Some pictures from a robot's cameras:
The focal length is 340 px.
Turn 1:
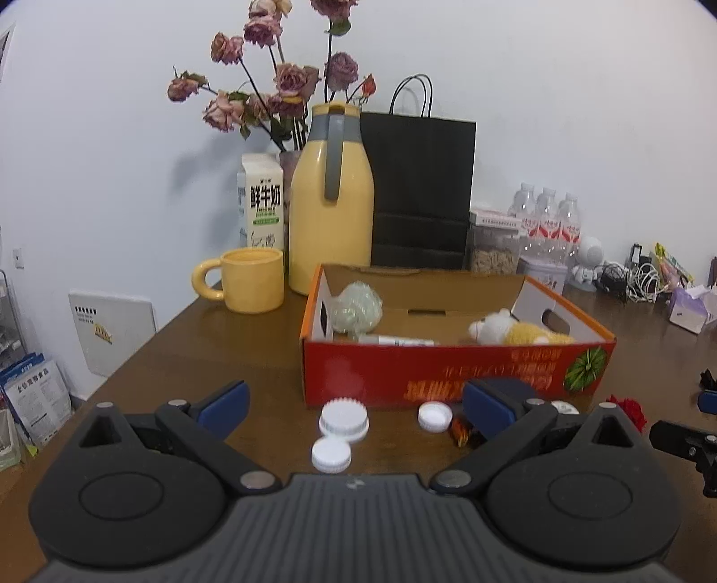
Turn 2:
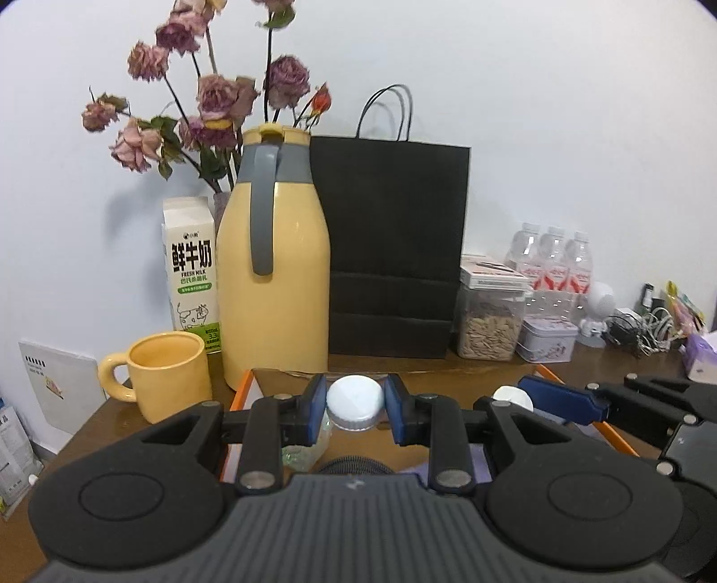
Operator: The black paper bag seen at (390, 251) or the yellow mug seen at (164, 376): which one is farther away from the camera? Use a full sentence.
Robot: Comparing how far the black paper bag seen at (390, 251) and the yellow mug seen at (164, 376) are from the camera, the farther is the black paper bag.
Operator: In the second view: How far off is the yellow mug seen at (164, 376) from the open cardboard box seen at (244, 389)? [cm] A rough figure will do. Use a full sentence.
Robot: The estimated distance from the yellow mug seen at (164, 376) to the open cardboard box seen at (244, 389) is 9 cm.
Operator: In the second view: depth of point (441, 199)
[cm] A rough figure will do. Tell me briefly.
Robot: Point (441, 199) is at a depth of 45 cm.
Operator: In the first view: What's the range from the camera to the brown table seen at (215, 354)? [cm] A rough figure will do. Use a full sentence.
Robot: In camera coordinates, the brown table seen at (215, 354) has a depth of 36 cm.
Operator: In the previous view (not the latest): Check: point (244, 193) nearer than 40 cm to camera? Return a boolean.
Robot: false
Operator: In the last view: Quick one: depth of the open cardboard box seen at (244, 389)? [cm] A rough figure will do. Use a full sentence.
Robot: The open cardboard box seen at (244, 389) is at a depth of 28 cm.
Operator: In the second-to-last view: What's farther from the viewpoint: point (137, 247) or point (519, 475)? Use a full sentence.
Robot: Comparing how far point (137, 247) and point (519, 475) are from the camera, the farther is point (137, 247).
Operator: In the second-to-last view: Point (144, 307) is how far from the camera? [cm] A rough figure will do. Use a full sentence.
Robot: Seen from the camera, point (144, 307) lies at a depth of 86 cm.
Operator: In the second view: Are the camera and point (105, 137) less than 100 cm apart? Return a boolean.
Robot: true
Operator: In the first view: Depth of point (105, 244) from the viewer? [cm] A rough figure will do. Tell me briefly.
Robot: The camera's distance to point (105, 244) comes out to 80 cm.
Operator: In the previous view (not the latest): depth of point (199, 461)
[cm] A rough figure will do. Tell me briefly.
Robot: The distance from the camera to point (199, 461) is 7 cm.
